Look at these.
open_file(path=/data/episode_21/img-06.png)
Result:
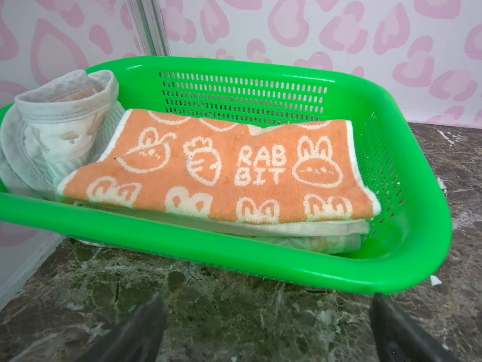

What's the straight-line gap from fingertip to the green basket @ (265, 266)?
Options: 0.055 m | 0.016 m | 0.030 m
0.016 m
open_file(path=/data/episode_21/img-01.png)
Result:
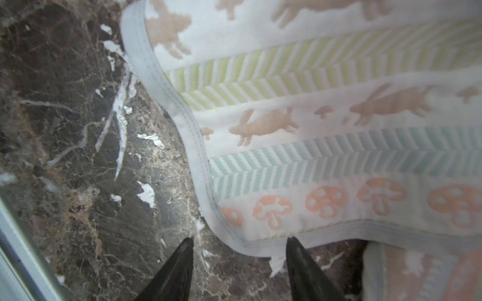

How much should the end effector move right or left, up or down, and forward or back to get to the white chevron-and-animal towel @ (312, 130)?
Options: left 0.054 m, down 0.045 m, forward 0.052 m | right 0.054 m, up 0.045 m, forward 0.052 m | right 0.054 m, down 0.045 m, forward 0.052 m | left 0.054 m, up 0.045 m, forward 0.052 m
right 0.054 m, up 0.045 m, forward 0.052 m
